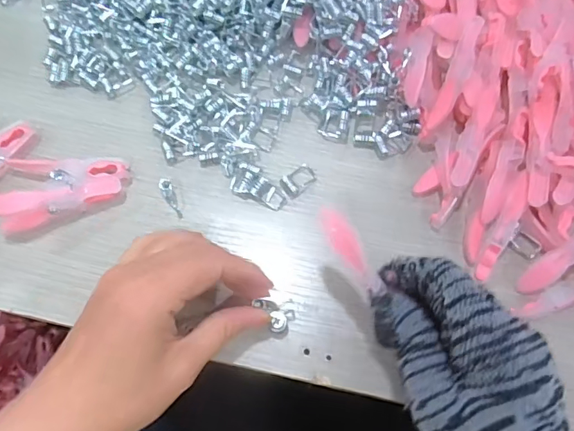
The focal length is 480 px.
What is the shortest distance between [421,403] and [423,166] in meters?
0.161

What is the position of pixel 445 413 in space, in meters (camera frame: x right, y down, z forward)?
(0.070, 0.087, 0.211)

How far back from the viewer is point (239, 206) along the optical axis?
12.54 inches

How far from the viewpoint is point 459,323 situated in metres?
0.216

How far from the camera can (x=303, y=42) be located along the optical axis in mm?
348

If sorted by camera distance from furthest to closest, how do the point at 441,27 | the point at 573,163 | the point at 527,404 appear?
the point at 441,27 → the point at 573,163 → the point at 527,404

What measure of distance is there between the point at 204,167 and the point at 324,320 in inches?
5.10

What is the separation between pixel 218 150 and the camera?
0.326m

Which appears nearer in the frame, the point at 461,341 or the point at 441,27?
the point at 461,341

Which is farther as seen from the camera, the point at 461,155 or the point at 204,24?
the point at 204,24

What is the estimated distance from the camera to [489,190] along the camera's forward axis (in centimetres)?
30.3

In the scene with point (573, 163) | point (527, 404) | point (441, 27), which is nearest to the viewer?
point (527, 404)

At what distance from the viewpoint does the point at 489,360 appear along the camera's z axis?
20.5 cm

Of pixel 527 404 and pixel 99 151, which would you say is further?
pixel 99 151

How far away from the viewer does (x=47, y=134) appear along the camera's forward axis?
33.6cm

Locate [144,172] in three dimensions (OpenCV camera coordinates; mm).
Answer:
(-96, -29, 325)

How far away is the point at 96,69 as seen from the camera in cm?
35.0

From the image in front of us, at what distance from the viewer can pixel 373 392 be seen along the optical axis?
270mm

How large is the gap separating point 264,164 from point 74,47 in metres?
0.170

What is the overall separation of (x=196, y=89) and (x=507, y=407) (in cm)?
27.3

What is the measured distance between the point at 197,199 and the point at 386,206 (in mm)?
126

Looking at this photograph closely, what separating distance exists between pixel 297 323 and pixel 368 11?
8.62 inches

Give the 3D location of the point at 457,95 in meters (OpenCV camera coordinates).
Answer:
(0.113, -0.080, 0.319)
